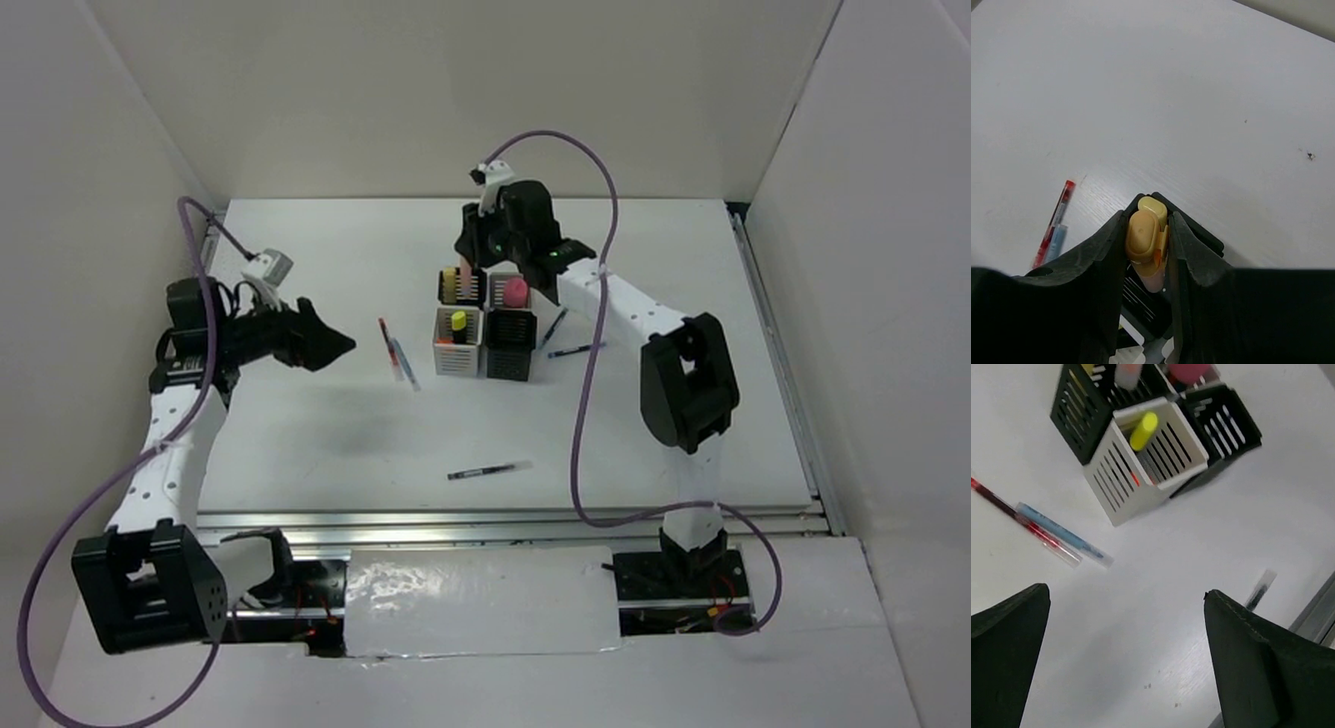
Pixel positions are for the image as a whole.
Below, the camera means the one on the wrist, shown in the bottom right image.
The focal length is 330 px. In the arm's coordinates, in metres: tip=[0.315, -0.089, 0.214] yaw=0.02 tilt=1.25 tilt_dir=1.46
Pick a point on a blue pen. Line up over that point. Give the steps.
Blue pen: at (1064, 534)
Spot straight below the gripper: (1057, 637)
Error right in the picture ≈ -0.004 m
Error up in the picture ≈ 0.109 m
Picture right, in the arm's axes = (cos(yaw), sin(yaw)) = (cos(0.02), sin(0.02)) = (1.000, 0.020)
Picture up, in the arm's axes = (-sin(yaw), cos(yaw)) = (-0.020, 1.000)
Move = error right · picture right + error up · picture up = -0.004 · (1.000, 0.020) + 0.109 · (-0.020, 1.000) = (-0.006, 0.109) m
New position = tip + move = (0.315, -0.089) + (-0.006, 0.109) = (0.309, 0.020) m
Length of the move = √((-0.006)² + 0.109²) = 0.109 m
Lined up to begin with (within 0.02 m)? 0.109 ≥ 0.02, so no
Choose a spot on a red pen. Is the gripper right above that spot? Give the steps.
Red pen: at (1011, 512)
Spot straight below the gripper: (1057, 637)
Error right in the picture ≈ -0.062 m
Error up in the picture ≈ 0.123 m
Picture right, in the arm's axes = (cos(yaw), sin(yaw)) = (cos(0.02), sin(0.02)) = (1.000, 0.020)
Picture up, in the arm's axes = (-sin(yaw), cos(yaw)) = (-0.020, 1.000)
Move = error right · picture right + error up · picture up = -0.062 · (1.000, 0.020) + 0.123 · (-0.020, 1.000) = (-0.064, 0.122) m
New position = tip + move = (0.315, -0.089) + (-0.064, 0.122) = (0.251, 0.033) m
Length of the move = √((-0.064)² + 0.122²) = 0.138 m
Lined up (within 0.02 m)? 0.138 ≥ 0.02, so no
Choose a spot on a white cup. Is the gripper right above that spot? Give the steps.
White cup: at (1146, 459)
Spot straight below the gripper: (1057, 637)
Error right in the picture ≈ 0.085 m
Error up in the picture ≈ 0.217 m
Picture right, in the arm's axes = (cos(yaw), sin(yaw)) = (cos(0.02), sin(0.02)) = (1.000, 0.020)
Picture up, in the arm's axes = (-sin(yaw), cos(yaw)) = (-0.020, 1.000)
Move = error right · picture right + error up · picture up = 0.085 · (1.000, 0.020) + 0.217 · (-0.020, 1.000) = (0.081, 0.219) m
New position = tip + move = (0.315, -0.089) + (0.081, 0.219) = (0.396, 0.130) m
Length of the move = √(0.081² + 0.219²) = 0.233 m
Lined up (within 0.02 m)? 0.233 ≥ 0.02, so no
